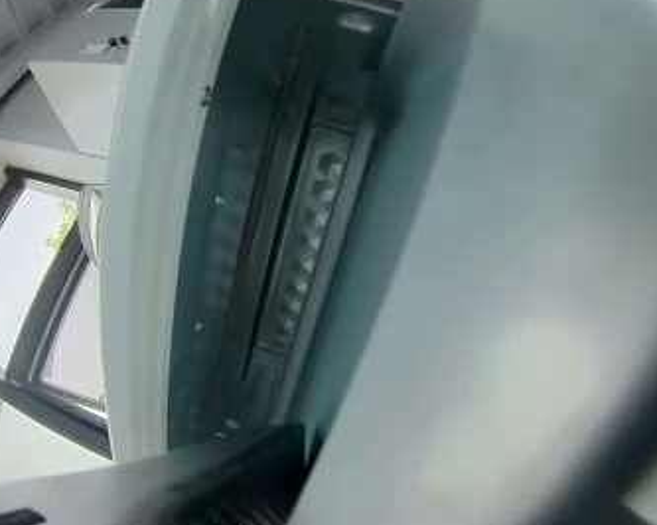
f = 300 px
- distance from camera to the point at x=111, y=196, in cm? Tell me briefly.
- It's about 9.4 cm away.
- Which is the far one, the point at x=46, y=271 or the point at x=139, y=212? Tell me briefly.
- The point at x=46, y=271 is the more distant one.
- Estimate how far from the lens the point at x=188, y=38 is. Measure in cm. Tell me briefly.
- I'd say 9.0 cm.
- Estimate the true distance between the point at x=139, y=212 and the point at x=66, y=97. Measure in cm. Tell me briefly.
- 102.1 cm
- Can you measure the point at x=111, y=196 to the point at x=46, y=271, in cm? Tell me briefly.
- About 140.2 cm apart.
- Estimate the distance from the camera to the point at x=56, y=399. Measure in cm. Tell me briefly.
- Around 79.5 cm.
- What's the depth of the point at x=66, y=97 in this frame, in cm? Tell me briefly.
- 65.0 cm, roughly.
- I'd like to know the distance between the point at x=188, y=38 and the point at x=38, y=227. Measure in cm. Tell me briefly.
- It's about 170.6 cm.
